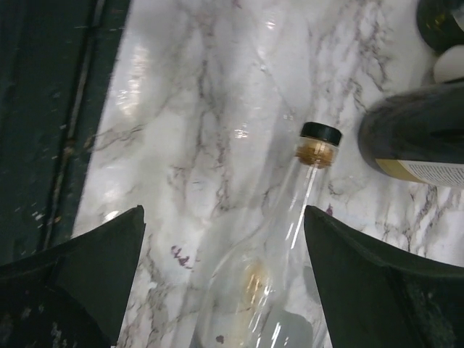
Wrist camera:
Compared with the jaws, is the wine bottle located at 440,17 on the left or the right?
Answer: right
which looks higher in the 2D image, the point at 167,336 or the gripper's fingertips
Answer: the gripper's fingertips
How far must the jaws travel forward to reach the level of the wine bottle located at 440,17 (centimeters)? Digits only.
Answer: 16.3
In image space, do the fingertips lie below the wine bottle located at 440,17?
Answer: yes
